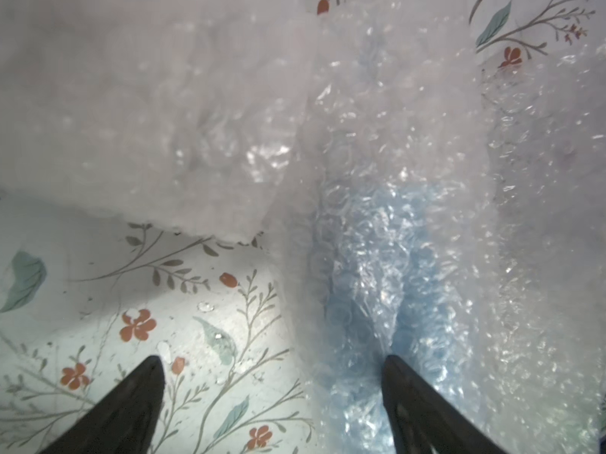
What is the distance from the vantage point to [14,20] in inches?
3.08

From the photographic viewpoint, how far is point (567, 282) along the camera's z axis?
0.197 m

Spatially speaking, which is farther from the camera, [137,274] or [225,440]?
[225,440]

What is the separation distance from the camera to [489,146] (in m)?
0.160

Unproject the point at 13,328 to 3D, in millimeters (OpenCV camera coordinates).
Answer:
(-125, 41, 96)

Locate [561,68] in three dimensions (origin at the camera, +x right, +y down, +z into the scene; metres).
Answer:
(0.151, -0.088, 0.167)

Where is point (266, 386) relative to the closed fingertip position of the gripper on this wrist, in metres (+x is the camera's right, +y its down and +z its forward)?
(-0.010, 0.034, 0.046)

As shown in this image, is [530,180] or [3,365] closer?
[3,365]

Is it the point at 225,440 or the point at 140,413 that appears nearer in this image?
the point at 140,413

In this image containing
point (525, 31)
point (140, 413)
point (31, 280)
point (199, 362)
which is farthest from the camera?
point (525, 31)

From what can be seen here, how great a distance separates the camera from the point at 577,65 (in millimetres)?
170

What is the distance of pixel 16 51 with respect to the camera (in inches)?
3.13

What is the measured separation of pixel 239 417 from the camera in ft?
0.458

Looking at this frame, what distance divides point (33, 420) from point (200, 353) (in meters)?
0.079

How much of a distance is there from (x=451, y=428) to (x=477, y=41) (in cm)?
17.0

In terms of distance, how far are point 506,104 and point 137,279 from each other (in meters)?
0.216

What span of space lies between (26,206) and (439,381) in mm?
184

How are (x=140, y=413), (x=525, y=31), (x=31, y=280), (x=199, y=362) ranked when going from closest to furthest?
(x=140, y=413) → (x=31, y=280) → (x=199, y=362) → (x=525, y=31)

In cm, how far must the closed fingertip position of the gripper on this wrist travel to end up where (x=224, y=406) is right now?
6.6

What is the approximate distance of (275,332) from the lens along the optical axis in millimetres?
137

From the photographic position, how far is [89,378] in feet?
0.359

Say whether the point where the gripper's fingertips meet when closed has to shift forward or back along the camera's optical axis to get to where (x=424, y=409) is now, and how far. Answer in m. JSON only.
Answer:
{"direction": "back", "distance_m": 0.021}

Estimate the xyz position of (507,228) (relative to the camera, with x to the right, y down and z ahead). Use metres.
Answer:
(0.126, 0.001, 0.173)

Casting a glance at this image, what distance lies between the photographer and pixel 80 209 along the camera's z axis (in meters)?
0.097

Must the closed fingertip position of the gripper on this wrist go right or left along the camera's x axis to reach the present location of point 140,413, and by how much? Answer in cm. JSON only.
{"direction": "left", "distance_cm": 4.0}

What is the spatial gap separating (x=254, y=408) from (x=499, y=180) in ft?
0.626

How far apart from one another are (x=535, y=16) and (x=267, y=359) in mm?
232
